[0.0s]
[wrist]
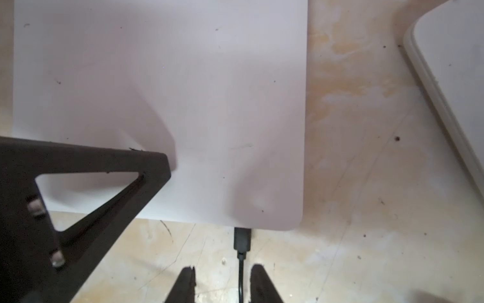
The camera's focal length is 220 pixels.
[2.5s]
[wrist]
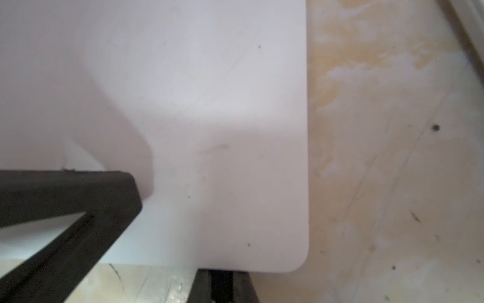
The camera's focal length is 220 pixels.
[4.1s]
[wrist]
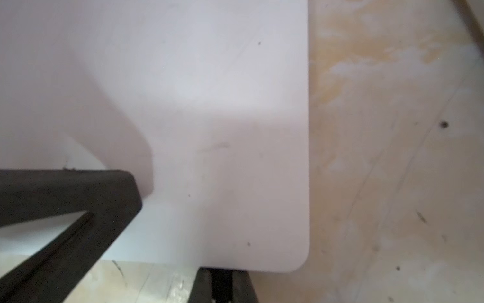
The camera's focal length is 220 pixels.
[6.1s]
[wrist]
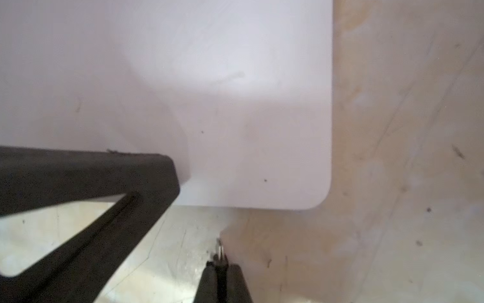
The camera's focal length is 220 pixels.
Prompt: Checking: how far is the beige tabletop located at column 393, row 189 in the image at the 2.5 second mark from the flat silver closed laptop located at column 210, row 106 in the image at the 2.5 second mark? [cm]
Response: roughly 8.2 centimetres

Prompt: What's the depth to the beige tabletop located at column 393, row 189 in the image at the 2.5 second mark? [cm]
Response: The beige tabletop located at column 393, row 189 in the image at the 2.5 second mark sits about 9.7 centimetres away.

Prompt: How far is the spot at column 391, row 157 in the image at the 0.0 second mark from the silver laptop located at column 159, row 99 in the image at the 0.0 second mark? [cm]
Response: Roughly 14.3 centimetres in a straight line.

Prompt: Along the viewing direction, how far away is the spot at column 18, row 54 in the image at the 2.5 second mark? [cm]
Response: 8.7 centimetres.

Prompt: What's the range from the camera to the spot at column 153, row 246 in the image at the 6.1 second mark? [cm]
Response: Its depth is about 10.4 centimetres.

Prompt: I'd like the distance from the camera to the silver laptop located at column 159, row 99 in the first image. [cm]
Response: About 13.6 centimetres from the camera.

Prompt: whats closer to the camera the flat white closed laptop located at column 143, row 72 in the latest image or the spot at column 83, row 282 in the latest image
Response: That's the spot at column 83, row 282 in the latest image.

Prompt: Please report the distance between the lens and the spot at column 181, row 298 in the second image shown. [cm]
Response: Estimated at 9.9 centimetres.

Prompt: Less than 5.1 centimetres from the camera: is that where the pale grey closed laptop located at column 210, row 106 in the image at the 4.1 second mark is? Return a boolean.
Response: False

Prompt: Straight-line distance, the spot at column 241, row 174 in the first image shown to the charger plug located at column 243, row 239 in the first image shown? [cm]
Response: I'd say 3.8 centimetres.

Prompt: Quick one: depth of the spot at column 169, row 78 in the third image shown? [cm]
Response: Close to 8.3 centimetres.

